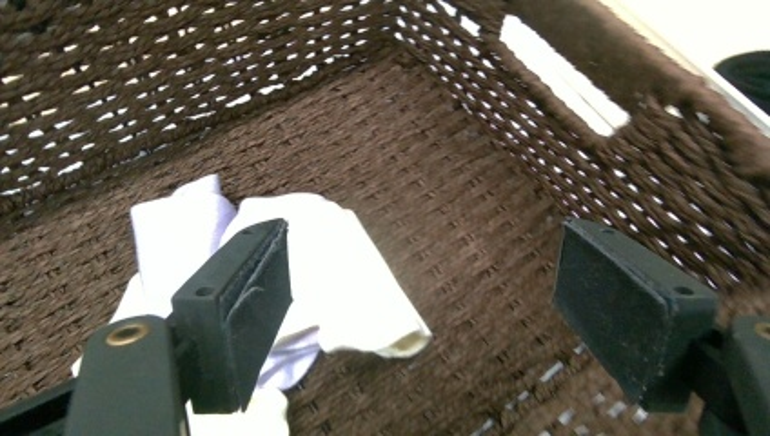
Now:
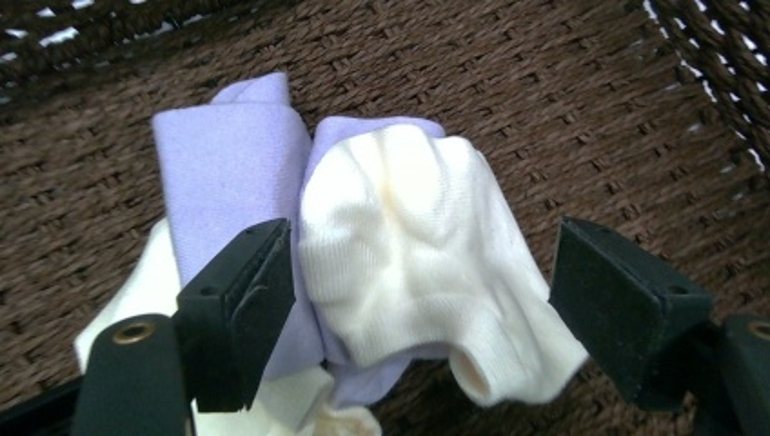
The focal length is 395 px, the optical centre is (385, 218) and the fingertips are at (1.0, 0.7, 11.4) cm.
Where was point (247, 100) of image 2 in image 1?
[197, 191]
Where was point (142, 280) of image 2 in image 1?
[121, 316]
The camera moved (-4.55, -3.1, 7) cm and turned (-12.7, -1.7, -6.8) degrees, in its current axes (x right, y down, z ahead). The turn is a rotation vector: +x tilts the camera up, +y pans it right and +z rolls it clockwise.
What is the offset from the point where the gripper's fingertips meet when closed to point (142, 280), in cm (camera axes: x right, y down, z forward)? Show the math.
In image 1: (121, 316)
Lens distortion: small
Without the rotation = (121, 316) rotated by (12.7, 1.7, 6.8) degrees = (139, 196)
Disparity in y = 196 - 280 = -84 px
Pixels from centre = 196 - 218 = -22 px
Depth = (focal length × move down - pixels from centre × move ahead) / disparity = (395 × (-3.1) - (-22) × 7) / (-84) = (-1224.5 - (-154)) / (-84) = -1070.5 / (-84) = 12.7 cm
Right of the camera = (x - centre x) × depth / focal length = (142 - 385) × 12.7 / 395 = -7.8 cm
Down from the camera = (y - centre y) × depth / focal length = (280 - 218) × 12.7 / 395 = 2.0 cm
Offset = (right, down, depth) - fingertips = (-7.8, 2.0, 12.7) - (1.0, 0.7, 11.4) = (-8.8, 1.3, 1.3) cm
Is that point where the fingertips would close? no
